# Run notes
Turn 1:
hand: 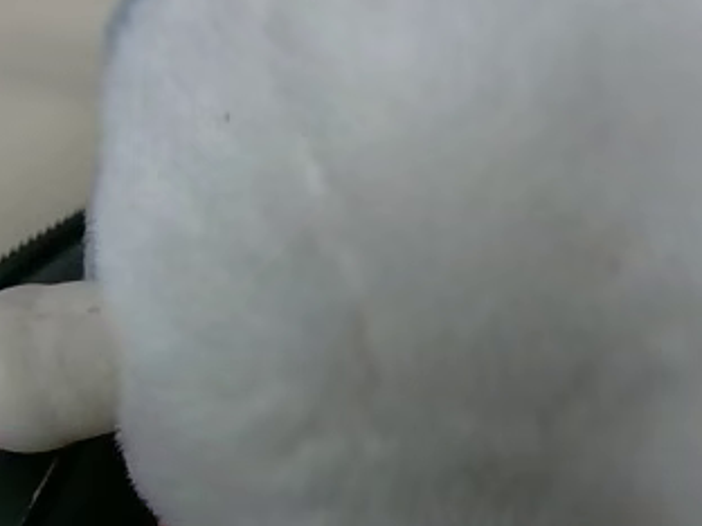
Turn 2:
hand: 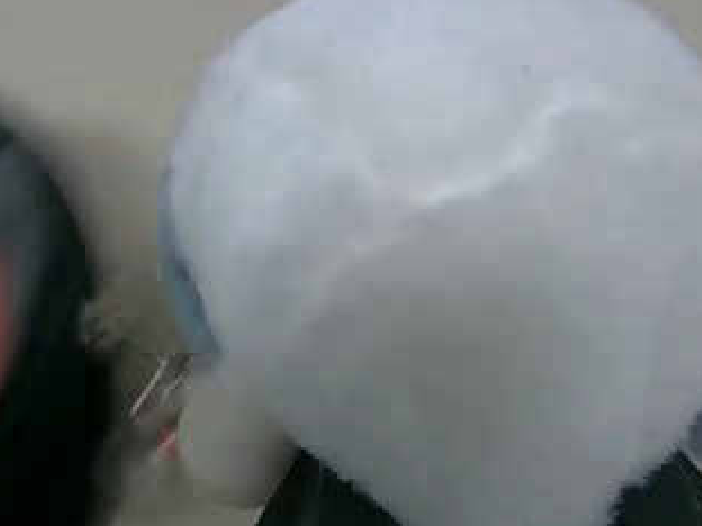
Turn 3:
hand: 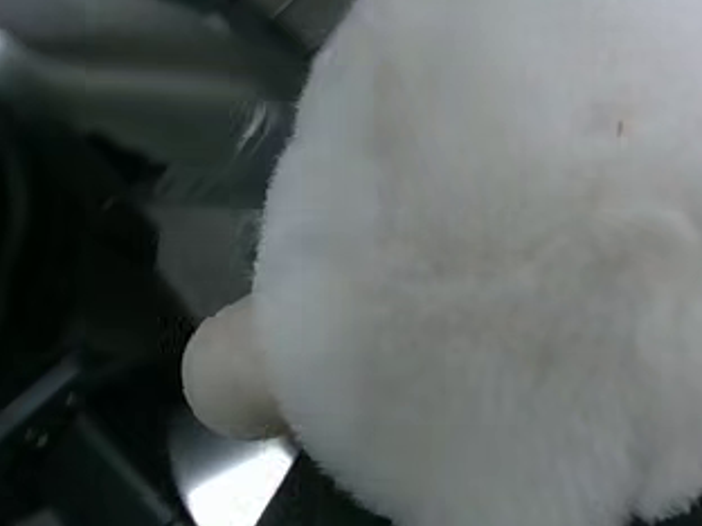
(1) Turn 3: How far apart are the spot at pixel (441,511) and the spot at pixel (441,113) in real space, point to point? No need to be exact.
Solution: 3 cm
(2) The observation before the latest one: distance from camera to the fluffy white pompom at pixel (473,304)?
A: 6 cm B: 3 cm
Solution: A
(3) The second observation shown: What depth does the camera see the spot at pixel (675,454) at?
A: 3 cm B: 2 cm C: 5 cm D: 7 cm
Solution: D
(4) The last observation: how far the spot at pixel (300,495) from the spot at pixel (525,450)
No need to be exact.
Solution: 2 cm
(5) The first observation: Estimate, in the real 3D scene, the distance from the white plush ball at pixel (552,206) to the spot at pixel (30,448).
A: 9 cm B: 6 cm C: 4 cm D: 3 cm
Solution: C
